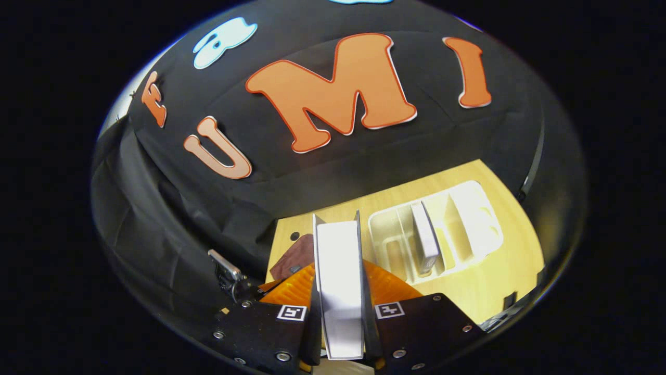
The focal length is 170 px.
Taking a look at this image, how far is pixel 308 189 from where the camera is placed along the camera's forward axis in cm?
64.1

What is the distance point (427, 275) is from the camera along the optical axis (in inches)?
16.40

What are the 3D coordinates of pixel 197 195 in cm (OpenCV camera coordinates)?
(-56.7, 1.5, 52.3)

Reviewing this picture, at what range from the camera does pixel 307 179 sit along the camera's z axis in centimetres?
58.9

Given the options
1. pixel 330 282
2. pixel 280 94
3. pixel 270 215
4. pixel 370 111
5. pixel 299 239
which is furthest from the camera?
pixel 270 215

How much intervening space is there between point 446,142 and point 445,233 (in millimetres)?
360

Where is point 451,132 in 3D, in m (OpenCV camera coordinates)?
(0.387, -0.221, 0.413)

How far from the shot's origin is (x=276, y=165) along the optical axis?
1.679 ft

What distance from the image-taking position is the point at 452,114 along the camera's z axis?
1.159 ft

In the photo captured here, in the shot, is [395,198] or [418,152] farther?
[395,198]

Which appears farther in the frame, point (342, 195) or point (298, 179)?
point (342, 195)

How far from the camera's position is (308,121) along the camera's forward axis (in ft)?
1.272

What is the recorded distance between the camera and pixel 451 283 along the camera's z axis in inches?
13.92

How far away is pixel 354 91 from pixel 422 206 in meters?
0.350

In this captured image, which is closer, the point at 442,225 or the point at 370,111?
the point at 370,111

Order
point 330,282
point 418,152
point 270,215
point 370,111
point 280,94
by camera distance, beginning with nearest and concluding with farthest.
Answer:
point 330,282
point 280,94
point 370,111
point 418,152
point 270,215

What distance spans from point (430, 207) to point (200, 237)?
3.605 feet

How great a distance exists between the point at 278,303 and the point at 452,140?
64.5 centimetres

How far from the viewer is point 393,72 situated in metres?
0.268

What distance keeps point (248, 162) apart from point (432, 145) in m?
0.606

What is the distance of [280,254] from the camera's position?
699 millimetres

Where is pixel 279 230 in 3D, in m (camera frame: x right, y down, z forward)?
(-0.282, 0.225, 0.802)

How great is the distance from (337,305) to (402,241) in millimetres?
538
